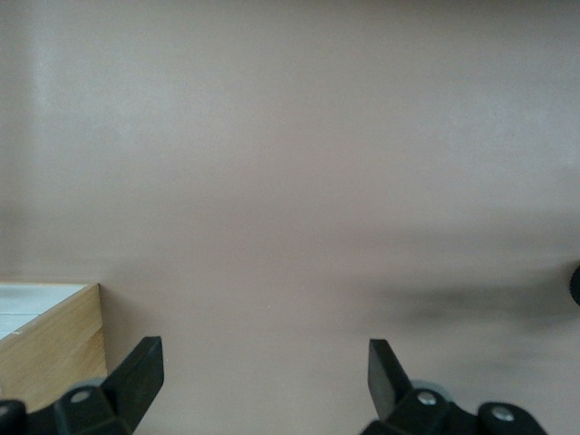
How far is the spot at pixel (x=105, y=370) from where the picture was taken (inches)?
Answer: Approximately 23.0 in
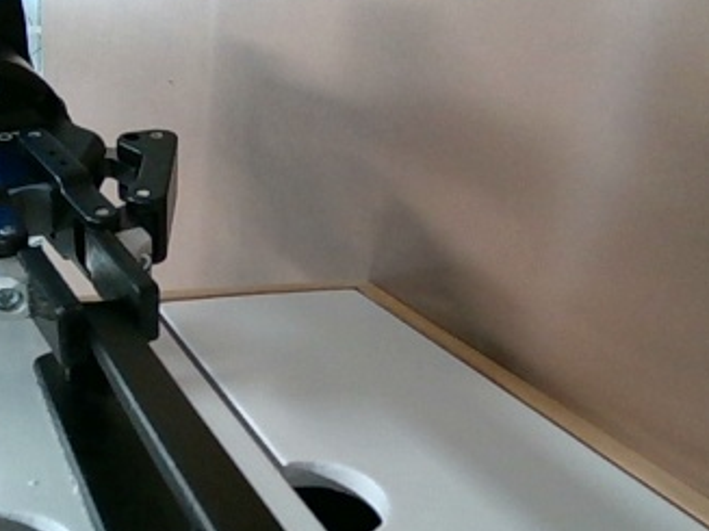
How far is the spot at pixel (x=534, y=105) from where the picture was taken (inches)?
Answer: Approximately 12.2 in
